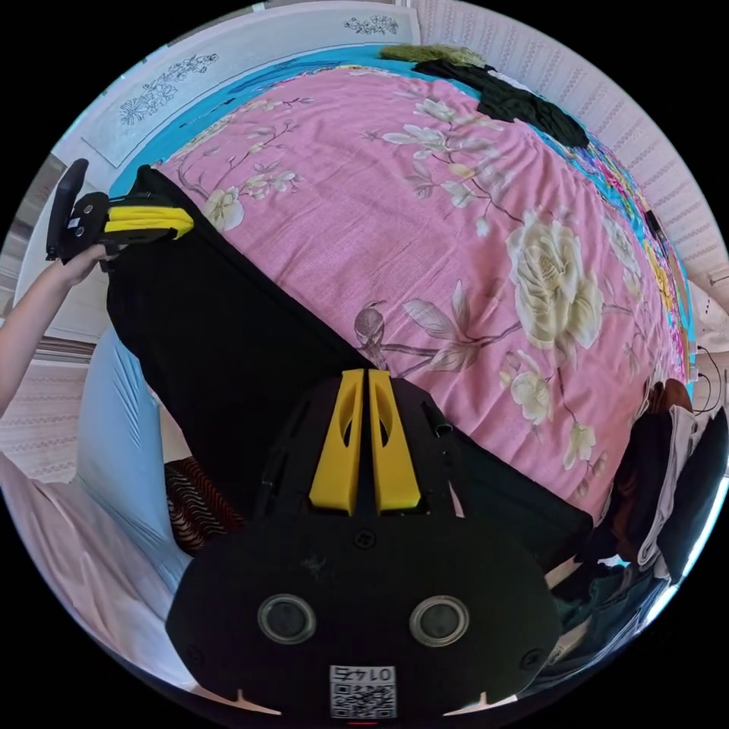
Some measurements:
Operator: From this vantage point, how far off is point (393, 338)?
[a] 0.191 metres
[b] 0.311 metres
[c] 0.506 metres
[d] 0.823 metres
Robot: a
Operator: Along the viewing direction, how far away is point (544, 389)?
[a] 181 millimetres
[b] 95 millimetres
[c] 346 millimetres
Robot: a
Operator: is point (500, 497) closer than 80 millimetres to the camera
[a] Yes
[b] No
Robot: b
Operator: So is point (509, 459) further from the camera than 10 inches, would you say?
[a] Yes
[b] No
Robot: b
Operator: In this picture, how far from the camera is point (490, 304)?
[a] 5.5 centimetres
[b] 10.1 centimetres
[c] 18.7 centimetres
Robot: c
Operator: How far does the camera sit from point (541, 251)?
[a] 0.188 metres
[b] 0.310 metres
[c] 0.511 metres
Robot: a
